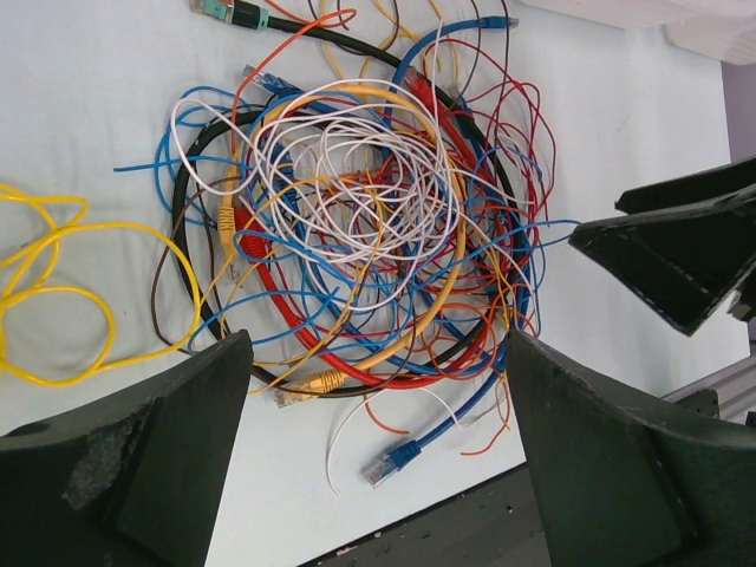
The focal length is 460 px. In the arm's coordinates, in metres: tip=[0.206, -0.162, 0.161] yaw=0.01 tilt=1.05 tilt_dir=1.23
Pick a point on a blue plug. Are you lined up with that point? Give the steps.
Blue plug: pixel (396, 461)
Where the gripper would land, going straight down: (250, 331)
Error right in the image ≈ 0.100 m
Error up in the image ≈ -0.092 m
Image right, in the arm's axes = (cos(yaw), sin(yaw)) = (cos(0.01), sin(0.01)) = (1.000, 0.010)
Image up, in the arm's axes = (-sin(yaw), cos(yaw)) = (-0.010, 1.000)
Move = error right × image right + error up × image up = 0.100 × (1.000, 0.010) + (-0.092) × (-0.010, 1.000) = (0.101, -0.091) m
Goal = tip + move = (0.206, -0.162) + (0.101, -0.091) = (0.307, -0.253) m
Length of the move = √(0.101² + (-0.091)²) = 0.136 m
Lined up (within 0.02 m)? 0.136 ≥ 0.02, so no
